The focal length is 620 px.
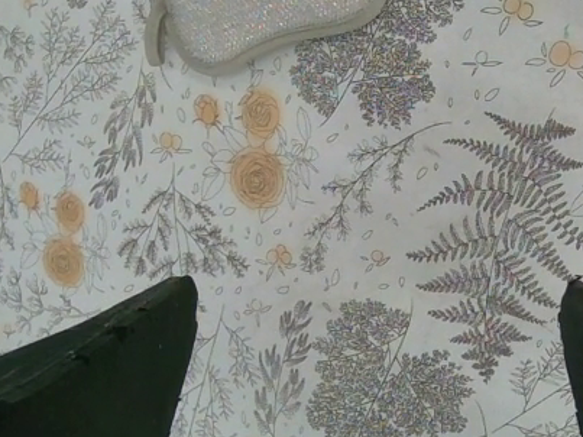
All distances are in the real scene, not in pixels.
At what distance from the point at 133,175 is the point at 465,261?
0.237m

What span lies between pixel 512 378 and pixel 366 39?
21.6 cm

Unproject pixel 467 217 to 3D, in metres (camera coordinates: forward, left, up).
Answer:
(0.348, -0.102, 0.000)

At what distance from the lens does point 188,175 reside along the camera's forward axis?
1.412 feet

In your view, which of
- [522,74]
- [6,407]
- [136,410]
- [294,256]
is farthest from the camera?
[294,256]

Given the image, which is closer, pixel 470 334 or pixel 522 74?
pixel 522 74

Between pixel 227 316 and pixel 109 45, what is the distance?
0.200m

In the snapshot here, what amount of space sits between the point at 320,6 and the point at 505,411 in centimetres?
26.0

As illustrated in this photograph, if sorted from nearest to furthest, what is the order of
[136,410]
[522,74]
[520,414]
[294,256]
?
[136,410]
[522,74]
[520,414]
[294,256]

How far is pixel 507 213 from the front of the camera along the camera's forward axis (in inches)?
13.27

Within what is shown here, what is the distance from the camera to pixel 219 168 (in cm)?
41.9

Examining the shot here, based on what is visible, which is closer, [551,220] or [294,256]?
[551,220]

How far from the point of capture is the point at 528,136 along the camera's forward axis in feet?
1.066

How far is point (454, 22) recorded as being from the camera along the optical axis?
1.091 ft

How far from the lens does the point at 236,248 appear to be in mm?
423

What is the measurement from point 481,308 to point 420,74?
0.460 feet

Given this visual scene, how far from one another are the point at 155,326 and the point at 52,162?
38.9 cm

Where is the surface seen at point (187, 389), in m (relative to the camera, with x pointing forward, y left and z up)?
(0.464, 0.073, -0.124)

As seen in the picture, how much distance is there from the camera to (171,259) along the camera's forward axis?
1.474ft

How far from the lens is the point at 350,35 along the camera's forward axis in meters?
0.362

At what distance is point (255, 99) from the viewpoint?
15.65 inches

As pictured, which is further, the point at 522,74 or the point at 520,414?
the point at 520,414

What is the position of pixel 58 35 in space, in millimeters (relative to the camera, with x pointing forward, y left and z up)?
(459, 160, 128)
